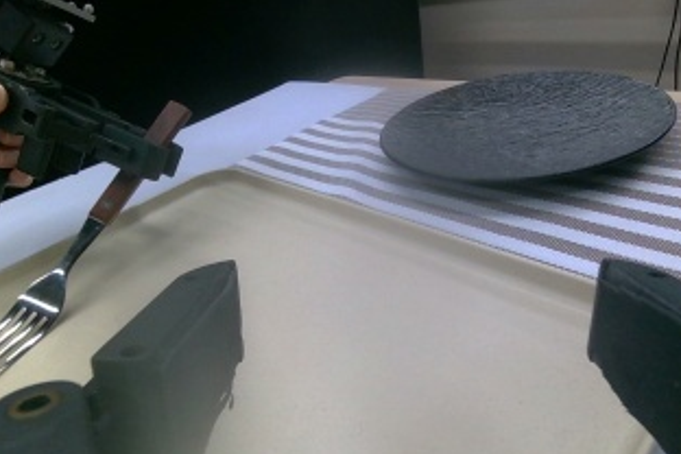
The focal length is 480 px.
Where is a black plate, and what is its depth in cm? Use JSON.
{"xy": [516, 127], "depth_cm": 37.6}
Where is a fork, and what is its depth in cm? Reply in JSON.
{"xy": [27, 321], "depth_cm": 28.3}
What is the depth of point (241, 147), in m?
0.495
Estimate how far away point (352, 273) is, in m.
0.263
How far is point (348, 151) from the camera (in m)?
0.421
